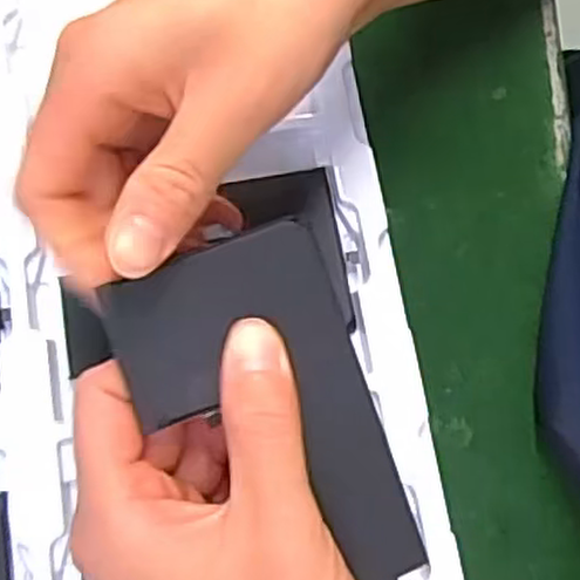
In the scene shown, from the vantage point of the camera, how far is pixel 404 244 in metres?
0.336

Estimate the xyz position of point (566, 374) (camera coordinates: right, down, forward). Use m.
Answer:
(0.102, 0.030, 0.323)

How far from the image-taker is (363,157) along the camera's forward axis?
315mm

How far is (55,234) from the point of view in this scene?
0.742 feet

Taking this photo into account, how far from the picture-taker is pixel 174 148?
0.710 ft

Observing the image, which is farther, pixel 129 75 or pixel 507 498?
pixel 507 498

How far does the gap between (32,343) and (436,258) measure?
160 millimetres

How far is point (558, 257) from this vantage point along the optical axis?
1.107 ft

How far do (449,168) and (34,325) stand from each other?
17.5 cm

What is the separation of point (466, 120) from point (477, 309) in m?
0.079

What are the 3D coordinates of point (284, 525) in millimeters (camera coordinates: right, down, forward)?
(-2, 57, 211)

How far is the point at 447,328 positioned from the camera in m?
0.332

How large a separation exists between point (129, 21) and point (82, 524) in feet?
0.430

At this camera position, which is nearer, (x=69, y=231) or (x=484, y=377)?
(x=69, y=231)

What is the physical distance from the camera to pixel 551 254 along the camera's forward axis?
0.339m

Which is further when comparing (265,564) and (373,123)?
(373,123)

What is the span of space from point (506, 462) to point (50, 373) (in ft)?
0.557

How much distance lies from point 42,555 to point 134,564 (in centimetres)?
9.5

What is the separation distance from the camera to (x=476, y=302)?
1.097 feet

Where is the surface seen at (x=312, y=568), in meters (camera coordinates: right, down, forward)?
(0.005, 0.067, 0.209)

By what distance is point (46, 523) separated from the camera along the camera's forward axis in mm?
290
